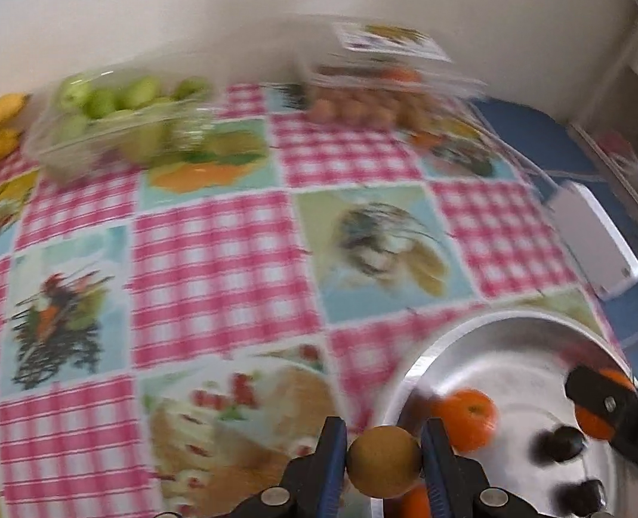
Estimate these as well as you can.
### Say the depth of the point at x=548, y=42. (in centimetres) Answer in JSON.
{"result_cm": 39.9}

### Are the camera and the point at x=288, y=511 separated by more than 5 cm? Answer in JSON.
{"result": true}

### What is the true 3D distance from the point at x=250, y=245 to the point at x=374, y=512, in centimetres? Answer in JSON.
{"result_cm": 19.0}

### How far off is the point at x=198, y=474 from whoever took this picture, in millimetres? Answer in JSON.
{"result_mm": 169}

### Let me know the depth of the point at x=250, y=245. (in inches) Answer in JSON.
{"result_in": 10.3}

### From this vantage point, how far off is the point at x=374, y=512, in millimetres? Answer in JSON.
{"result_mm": 139}

